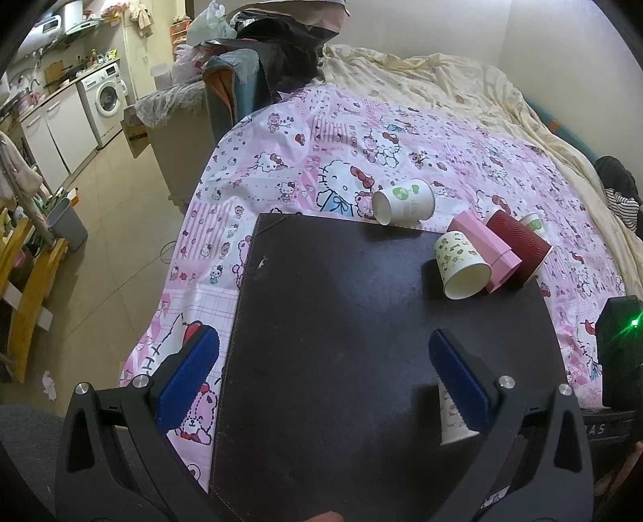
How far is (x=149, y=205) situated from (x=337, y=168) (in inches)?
46.00

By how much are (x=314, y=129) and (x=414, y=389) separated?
0.522m

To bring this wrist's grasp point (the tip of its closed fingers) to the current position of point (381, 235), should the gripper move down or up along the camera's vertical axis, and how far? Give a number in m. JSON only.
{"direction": "up", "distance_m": 0.067}

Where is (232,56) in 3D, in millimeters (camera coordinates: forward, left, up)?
(352, 182, 409)

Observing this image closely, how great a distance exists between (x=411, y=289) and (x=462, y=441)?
20.3 cm

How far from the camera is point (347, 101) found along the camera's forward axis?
648 mm

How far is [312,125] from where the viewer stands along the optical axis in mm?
503

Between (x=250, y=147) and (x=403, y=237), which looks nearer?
(x=403, y=237)

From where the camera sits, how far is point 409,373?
233mm

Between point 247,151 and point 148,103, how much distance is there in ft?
1.606

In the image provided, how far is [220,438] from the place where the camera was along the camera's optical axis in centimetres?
16.3

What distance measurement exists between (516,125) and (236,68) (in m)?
1.278

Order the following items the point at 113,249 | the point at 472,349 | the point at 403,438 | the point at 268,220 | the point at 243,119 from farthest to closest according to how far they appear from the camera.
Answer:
the point at 113,249, the point at 243,119, the point at 268,220, the point at 472,349, the point at 403,438

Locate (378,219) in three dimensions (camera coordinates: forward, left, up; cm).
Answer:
(36.7, -8.5, 5.8)

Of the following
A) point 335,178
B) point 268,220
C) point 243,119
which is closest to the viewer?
point 268,220

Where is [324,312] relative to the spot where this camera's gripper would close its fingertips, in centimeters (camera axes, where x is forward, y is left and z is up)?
(13.7, -0.2, -2.6)

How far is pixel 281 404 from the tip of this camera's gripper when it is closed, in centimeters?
12.9

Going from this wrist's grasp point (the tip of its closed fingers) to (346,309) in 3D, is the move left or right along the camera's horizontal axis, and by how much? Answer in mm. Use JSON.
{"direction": "right", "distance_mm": 27}

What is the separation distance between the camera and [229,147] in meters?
0.406

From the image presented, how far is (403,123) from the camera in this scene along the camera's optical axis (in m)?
0.592

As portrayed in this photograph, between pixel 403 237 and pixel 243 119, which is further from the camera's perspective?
pixel 243 119

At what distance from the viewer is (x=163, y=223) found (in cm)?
100.5

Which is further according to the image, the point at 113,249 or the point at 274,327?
the point at 113,249

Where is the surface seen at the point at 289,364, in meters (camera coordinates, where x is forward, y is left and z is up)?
(0.227, 0.033, -0.105)

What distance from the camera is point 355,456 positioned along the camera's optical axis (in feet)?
0.566

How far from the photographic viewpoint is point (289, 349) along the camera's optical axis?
0.237 metres

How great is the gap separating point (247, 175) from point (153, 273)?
0.778 metres
